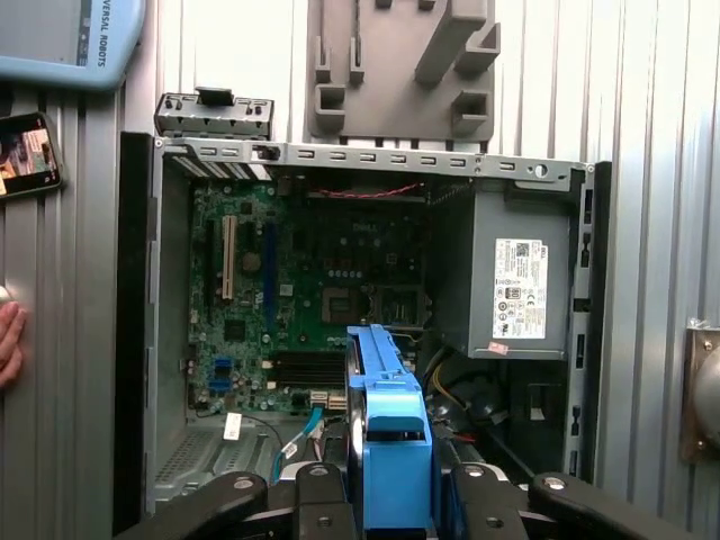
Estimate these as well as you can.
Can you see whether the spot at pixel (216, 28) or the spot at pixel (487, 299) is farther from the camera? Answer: I think the spot at pixel (216, 28).
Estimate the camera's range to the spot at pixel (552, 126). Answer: 0.509 m or so.
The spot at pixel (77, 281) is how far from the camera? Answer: 0.472 m, roughly.
